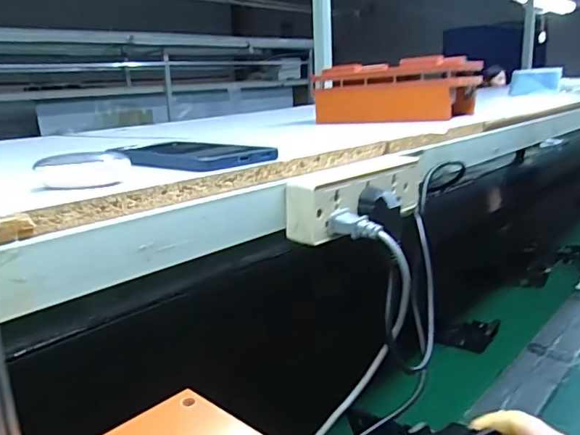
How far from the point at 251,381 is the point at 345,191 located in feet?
3.780

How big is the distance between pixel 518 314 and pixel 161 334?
86.4 cm

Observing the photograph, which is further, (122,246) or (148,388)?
(148,388)

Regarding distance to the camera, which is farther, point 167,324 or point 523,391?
point 167,324

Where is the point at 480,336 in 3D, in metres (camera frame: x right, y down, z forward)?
(0.381, 0.239, 1.046)

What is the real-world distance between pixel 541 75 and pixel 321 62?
27.29 inches

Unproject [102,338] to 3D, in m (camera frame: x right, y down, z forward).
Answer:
(-0.450, 0.292, 1.220)

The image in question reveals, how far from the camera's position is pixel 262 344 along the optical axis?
58.64 inches

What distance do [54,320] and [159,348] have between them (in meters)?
0.277

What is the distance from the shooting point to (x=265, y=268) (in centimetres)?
151.1

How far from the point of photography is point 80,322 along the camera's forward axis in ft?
4.053

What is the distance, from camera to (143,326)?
130.6 cm

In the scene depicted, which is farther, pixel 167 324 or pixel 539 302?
pixel 167 324

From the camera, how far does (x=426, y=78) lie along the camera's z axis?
2.589ft

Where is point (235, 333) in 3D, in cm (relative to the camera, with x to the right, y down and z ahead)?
(-15.6, 33.2, 147.4)

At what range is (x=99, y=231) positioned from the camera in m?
0.307

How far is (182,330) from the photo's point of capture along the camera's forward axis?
1.393 meters

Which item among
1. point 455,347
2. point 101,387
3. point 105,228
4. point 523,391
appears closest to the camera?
point 105,228

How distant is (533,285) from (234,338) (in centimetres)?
81.4

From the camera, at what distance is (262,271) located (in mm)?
1510

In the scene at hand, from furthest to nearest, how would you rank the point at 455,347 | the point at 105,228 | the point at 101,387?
1. the point at 101,387
2. the point at 455,347
3. the point at 105,228

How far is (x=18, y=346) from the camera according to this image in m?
1.135

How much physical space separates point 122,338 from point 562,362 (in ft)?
3.177
